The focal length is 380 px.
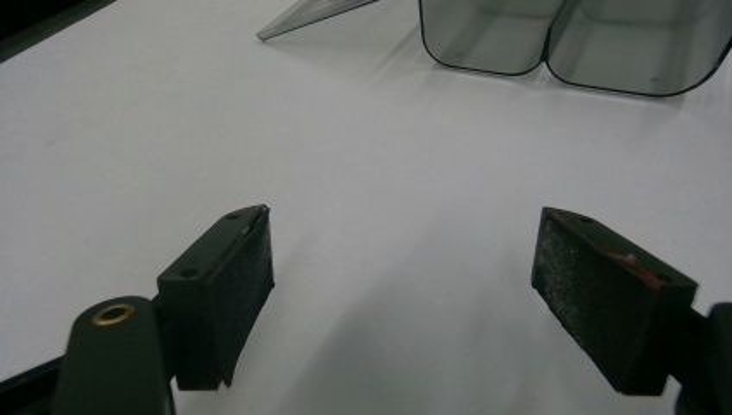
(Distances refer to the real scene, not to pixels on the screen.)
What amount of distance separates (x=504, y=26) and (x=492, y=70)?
2.3 centimetres

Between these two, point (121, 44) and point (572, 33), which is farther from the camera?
point (121, 44)

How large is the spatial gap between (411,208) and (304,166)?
0.053 meters

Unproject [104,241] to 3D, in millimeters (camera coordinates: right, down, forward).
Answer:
(-109, 14, 155)

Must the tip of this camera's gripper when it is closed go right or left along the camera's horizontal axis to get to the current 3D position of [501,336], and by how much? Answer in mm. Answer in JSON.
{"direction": "right", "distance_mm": 30}

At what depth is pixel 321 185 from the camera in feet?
0.512

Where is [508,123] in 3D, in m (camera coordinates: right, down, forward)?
(0.062, -0.037, 0.163)

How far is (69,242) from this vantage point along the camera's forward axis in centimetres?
15.7

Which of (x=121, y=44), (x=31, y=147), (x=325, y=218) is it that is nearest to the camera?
(x=325, y=218)

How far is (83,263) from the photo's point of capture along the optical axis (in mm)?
149

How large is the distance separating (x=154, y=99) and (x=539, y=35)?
21.4cm

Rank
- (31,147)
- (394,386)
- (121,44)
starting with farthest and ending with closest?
(121,44)
(31,147)
(394,386)

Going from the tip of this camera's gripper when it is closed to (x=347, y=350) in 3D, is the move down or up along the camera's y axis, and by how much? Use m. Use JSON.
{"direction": "down", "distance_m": 0.035}

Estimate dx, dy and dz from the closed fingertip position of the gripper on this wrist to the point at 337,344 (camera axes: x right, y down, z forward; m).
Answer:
(-0.018, 0.034, 0.000)

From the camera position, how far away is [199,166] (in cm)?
17.5

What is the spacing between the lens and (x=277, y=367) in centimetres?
11.2

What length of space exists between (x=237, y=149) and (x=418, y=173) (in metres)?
0.088

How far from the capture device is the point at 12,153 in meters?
0.207

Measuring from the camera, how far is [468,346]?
0.355ft

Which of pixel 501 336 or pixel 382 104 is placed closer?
pixel 501 336

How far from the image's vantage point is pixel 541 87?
17.6 cm

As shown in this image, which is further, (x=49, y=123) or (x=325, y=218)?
(x=49, y=123)

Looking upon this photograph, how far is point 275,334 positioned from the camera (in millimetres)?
119

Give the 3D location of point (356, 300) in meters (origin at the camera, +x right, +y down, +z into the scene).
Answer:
(-0.003, 0.030, 0.122)

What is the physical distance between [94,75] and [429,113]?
232 mm

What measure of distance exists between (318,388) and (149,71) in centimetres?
23.3

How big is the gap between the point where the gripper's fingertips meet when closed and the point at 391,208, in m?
0.031
